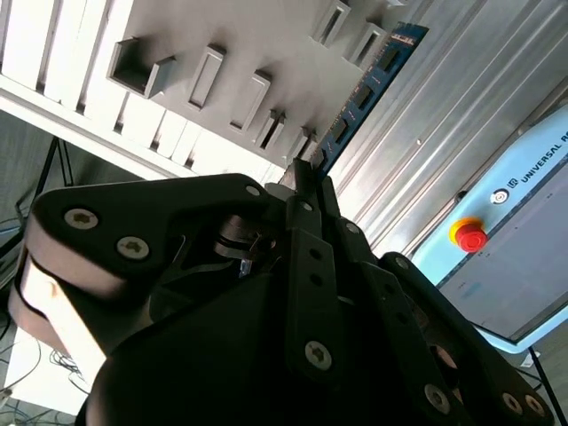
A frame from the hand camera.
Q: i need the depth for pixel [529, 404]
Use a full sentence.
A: Pixel [529, 404] sits 8.6 centimeters from the camera.
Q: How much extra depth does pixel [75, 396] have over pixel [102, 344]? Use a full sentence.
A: From the camera, pixel [75, 396] is more distant than pixel [102, 344] by 166.2 centimeters.
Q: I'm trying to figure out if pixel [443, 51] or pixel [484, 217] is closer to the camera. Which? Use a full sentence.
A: Out of pixel [443, 51] and pixel [484, 217], closest to the camera is pixel [443, 51].
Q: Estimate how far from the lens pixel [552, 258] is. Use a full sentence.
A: The camera's distance to pixel [552, 258] comes out to 40.2 centimeters.
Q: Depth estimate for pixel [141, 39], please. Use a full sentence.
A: In this image, the depth of pixel [141, 39] is roughly 31.3 centimeters.
